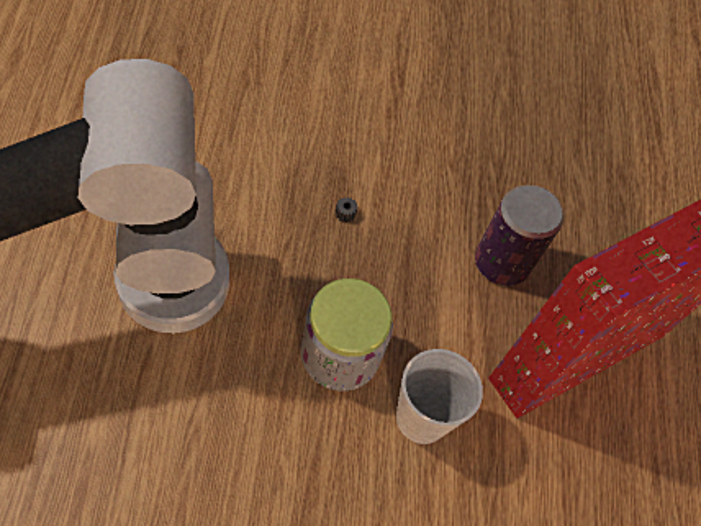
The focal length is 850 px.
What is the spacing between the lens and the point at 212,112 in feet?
3.599

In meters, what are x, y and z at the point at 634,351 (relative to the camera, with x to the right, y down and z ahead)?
(0.306, 0.096, 0.997)

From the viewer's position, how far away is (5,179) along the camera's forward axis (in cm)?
68.3

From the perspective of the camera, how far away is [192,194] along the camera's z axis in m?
0.714

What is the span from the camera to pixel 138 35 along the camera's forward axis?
44.99 inches

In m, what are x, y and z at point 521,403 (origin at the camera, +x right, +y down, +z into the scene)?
(0.174, 0.146, 0.930)

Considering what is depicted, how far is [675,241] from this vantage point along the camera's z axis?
754 millimetres

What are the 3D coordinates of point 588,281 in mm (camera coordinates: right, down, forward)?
(189, 14, 727)

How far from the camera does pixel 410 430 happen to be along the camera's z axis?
35.34 inches

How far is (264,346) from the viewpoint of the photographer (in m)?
0.958

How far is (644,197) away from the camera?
111.0cm

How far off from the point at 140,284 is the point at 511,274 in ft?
1.373

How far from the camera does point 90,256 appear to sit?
98.1 cm
